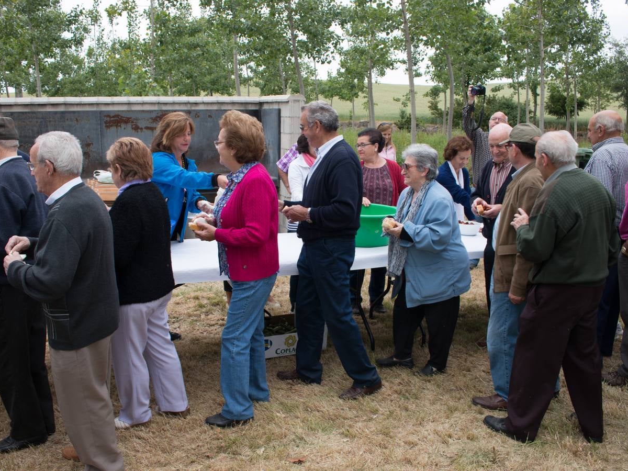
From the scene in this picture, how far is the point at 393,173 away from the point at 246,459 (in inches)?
131

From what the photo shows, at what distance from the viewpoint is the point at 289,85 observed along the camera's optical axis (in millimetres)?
29137

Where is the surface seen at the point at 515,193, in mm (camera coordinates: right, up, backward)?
(1183, 245, -3564)

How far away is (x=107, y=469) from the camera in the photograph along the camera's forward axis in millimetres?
2976

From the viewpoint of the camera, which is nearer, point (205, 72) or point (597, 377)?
point (597, 377)

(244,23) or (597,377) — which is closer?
(597,377)

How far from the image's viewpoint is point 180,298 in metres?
6.49

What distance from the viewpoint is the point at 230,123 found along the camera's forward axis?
3369 millimetres

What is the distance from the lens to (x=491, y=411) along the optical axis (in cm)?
395

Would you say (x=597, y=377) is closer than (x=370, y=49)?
Yes

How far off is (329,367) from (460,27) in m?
15.7

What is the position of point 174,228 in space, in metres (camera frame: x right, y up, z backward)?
(-1.00, 0.05, -4.27)

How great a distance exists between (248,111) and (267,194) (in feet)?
21.1

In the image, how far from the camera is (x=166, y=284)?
3.44 meters

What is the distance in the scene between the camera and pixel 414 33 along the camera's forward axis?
16659 mm

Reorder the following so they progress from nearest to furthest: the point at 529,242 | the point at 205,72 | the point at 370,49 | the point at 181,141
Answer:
the point at 529,242
the point at 181,141
the point at 370,49
the point at 205,72

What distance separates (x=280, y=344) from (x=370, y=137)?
6.98 ft

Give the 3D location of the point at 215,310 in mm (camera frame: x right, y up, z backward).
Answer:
(-1004, -762, -6124)

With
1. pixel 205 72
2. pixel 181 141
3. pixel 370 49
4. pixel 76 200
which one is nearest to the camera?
pixel 76 200

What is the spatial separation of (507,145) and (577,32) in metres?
19.4

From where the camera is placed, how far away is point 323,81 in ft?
117

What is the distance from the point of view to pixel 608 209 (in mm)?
3260

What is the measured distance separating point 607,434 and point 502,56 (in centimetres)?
2257
